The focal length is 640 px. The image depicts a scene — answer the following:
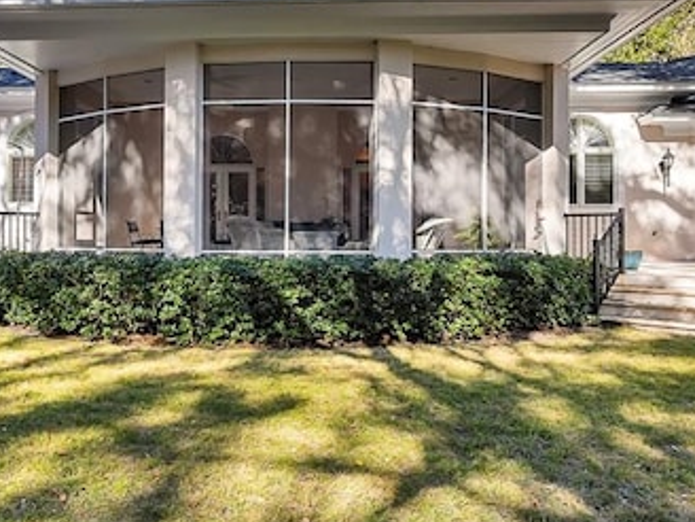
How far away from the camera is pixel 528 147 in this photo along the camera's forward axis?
950 centimetres

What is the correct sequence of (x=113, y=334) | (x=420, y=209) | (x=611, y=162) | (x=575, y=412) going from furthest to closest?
1. (x=611, y=162)
2. (x=420, y=209)
3. (x=113, y=334)
4. (x=575, y=412)

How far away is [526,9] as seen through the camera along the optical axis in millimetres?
7506

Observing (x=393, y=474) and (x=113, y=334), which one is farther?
(x=113, y=334)

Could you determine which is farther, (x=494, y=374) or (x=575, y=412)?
(x=494, y=374)

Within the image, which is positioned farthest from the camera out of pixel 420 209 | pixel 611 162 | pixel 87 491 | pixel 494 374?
pixel 611 162

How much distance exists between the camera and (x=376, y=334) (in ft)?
23.1

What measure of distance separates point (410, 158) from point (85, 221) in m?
4.99

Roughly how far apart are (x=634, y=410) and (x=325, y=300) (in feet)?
10.3

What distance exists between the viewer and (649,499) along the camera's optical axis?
11.1 feet

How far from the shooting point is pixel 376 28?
782cm

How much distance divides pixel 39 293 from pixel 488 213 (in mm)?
5946

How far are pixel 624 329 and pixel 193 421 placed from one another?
570cm

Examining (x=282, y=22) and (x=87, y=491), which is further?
(x=282, y=22)

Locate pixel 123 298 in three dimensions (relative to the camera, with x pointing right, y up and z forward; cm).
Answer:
(-246, -39, 701)

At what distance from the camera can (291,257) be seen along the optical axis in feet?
25.2

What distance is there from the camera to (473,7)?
7.48 metres

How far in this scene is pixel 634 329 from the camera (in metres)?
8.03

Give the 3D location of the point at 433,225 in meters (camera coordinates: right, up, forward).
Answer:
(1.16, 0.49, 8.72)

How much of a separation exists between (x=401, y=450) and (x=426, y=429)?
447mm

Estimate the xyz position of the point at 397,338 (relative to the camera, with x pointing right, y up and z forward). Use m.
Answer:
(0.54, -0.83, 7.10)

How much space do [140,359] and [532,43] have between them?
6.29m

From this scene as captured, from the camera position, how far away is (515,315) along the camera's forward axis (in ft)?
24.7
